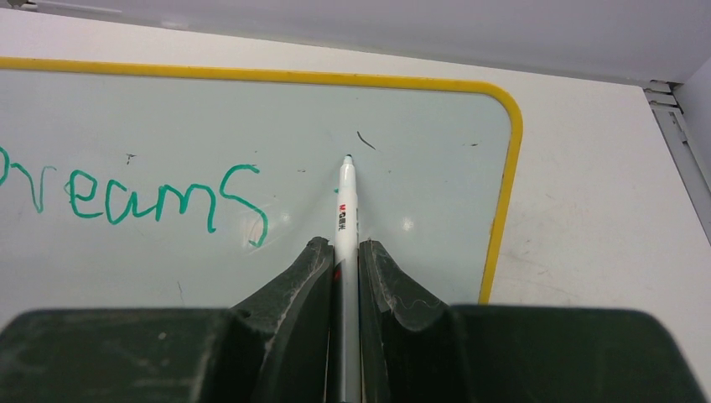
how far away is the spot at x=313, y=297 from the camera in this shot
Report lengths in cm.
Estimated at 9 centimeters.
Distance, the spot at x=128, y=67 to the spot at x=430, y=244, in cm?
The distance is about 19 centimeters.
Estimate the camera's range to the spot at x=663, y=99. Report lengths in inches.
Roughly 24 inches from the viewpoint.
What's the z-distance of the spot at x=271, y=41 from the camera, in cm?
Its depth is about 61 centimeters.
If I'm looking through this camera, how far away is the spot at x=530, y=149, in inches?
The camera is 19 inches from the spot at x=530, y=149.
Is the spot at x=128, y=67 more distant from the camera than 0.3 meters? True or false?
False.
